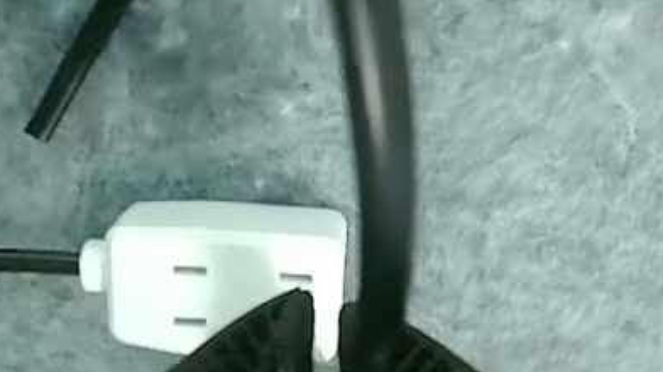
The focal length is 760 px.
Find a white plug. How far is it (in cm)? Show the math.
Position in the image: (183, 268)
Edges: (79, 273), (345, 283)
Size in pixels = √((345 − 79)² + (283 − 273)²) = 266 px
Physical size ≈ 5.7 cm
Depth = focal length × physical size ÷ size in pixels = 760 × 5.7 ÷ 266 = 16.3 cm
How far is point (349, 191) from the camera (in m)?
0.167
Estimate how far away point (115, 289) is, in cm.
15.5
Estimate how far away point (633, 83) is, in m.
0.159
